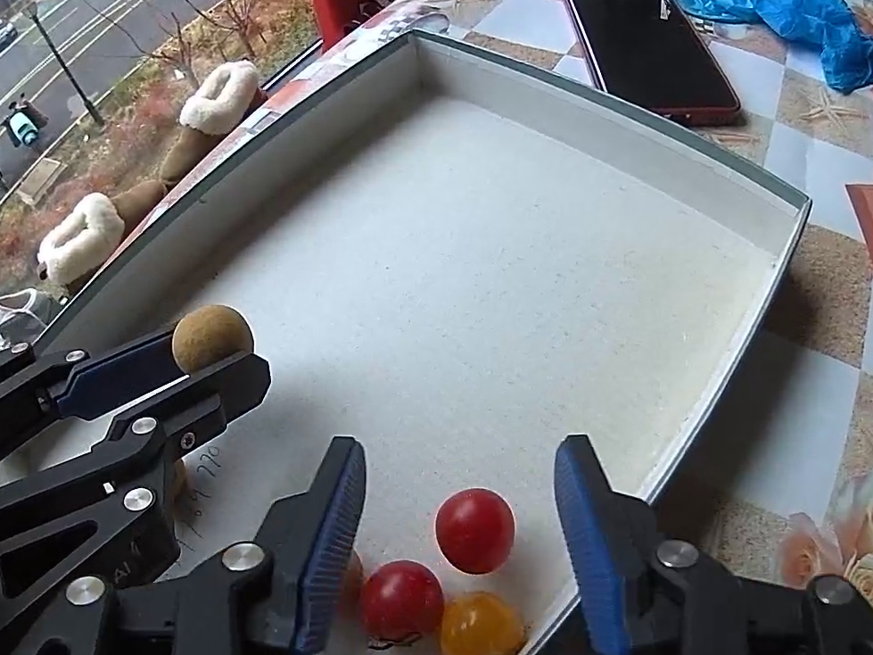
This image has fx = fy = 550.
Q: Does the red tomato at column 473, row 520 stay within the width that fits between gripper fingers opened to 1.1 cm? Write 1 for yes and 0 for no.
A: 0
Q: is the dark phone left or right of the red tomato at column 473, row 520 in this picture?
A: right
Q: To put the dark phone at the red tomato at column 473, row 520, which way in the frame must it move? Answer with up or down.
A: down
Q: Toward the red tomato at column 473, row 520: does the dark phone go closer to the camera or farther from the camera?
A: closer
